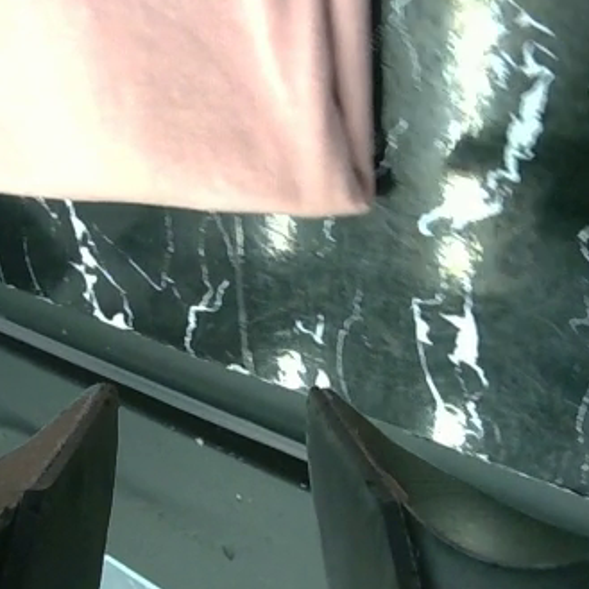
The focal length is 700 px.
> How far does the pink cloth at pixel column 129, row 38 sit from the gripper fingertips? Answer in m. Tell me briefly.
Distance is 0.105 meters.
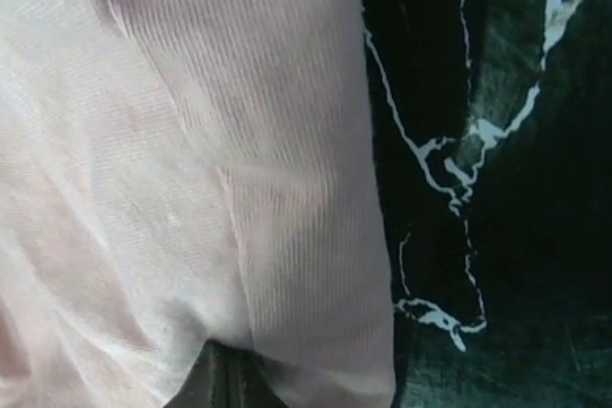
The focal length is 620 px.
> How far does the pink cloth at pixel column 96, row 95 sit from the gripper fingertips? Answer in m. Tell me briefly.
Distance is 0.067 meters.
